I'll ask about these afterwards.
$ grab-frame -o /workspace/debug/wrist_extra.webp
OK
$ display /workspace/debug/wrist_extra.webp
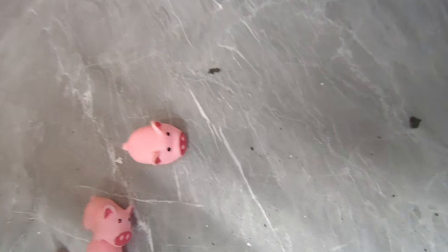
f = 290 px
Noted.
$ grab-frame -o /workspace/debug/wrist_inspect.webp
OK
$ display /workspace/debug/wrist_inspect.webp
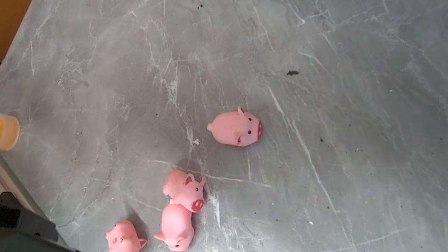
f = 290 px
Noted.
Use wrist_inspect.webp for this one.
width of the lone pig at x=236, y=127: 5 cm.
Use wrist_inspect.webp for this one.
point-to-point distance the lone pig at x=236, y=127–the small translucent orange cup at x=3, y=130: 38 cm.
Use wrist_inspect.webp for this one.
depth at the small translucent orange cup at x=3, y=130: 43 cm.
